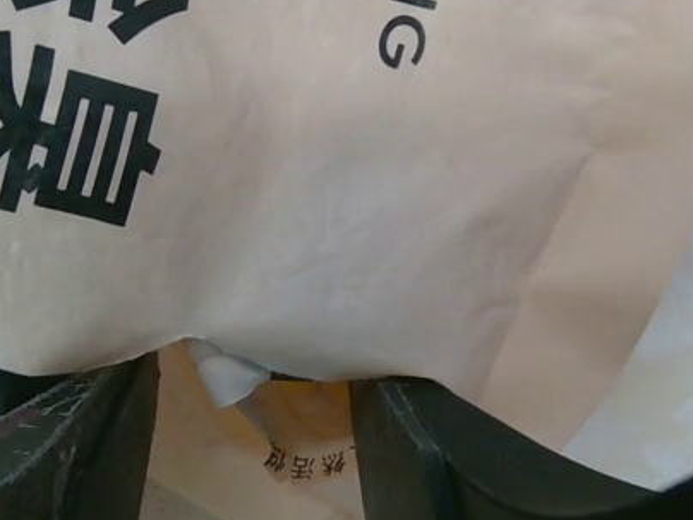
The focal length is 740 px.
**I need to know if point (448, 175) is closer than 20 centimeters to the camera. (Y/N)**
Y

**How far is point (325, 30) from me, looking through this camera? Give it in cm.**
around 10.1 centimeters

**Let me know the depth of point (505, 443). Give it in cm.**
around 9.1 centimeters

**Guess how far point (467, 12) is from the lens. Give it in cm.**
around 10.5 centimeters

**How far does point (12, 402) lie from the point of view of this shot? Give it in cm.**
around 10.7 centimeters

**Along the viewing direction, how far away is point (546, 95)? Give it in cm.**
around 11.0 centimeters

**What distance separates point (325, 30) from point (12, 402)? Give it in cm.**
around 7.1 centimeters

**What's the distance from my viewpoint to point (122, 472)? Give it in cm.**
around 11.4 centimeters

